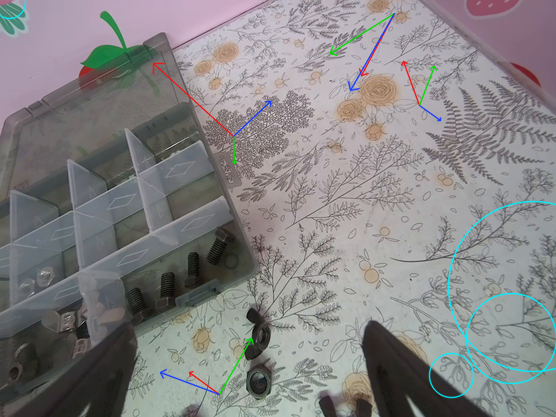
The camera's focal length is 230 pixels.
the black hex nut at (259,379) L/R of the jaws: right
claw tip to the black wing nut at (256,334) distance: 4.8 inches
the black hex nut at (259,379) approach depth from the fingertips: 2.2 inches
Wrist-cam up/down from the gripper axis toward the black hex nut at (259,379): down
